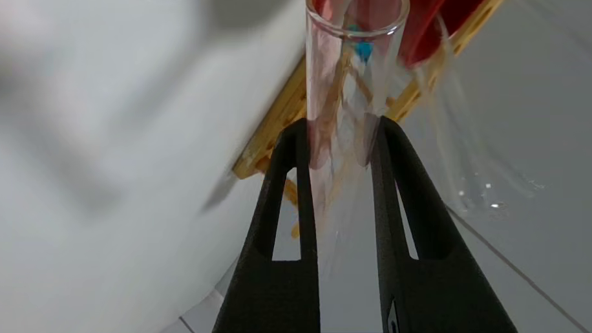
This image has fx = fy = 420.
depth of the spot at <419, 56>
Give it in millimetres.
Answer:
200 mm
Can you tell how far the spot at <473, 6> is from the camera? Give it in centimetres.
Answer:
21.3 cm
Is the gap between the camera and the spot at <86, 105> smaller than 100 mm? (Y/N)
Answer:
N
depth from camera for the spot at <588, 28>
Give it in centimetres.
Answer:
40.7 cm
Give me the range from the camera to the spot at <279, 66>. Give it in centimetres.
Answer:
30.7 cm
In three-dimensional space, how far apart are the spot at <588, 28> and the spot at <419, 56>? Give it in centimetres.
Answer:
32.4 cm
